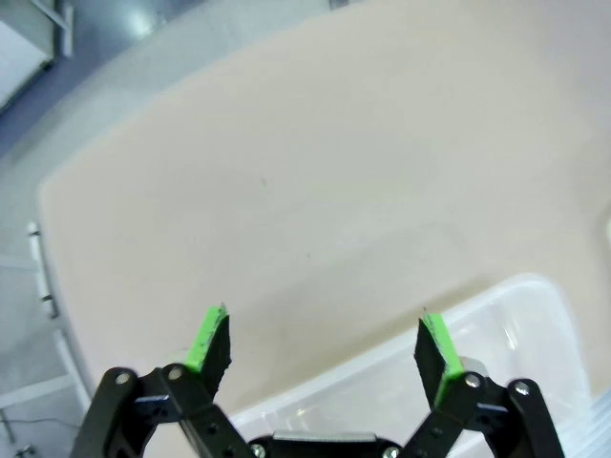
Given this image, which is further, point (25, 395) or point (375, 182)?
point (25, 395)

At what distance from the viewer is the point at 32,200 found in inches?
55.24

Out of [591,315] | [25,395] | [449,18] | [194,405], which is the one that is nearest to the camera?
[194,405]

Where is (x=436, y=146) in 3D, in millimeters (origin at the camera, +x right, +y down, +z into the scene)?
(139, -93, 342)

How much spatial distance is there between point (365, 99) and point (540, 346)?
0.340 m

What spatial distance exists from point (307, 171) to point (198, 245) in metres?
0.143

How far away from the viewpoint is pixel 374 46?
1.175ft

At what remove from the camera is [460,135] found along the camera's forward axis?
1.113 feet

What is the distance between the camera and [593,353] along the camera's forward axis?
29.7 centimetres

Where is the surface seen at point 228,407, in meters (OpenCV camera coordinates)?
(-0.086, 0.193, 0.346)

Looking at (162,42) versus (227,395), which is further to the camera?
(162,42)

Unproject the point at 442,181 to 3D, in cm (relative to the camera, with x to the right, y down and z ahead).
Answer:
(14.2, -5.4, 33.9)

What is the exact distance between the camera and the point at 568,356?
0.995 feet

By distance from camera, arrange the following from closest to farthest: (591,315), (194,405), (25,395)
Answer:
(194,405) < (591,315) < (25,395)

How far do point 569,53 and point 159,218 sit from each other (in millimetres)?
578

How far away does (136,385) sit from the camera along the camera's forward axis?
93mm

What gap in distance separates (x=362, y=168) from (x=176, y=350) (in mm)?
286

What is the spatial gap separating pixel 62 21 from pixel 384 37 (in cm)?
220.6

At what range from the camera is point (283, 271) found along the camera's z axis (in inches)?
13.85

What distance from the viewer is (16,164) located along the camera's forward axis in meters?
1.450

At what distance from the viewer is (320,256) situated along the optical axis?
0.348 metres

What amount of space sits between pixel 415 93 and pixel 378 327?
0.837ft

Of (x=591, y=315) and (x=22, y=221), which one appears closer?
(x=591, y=315)
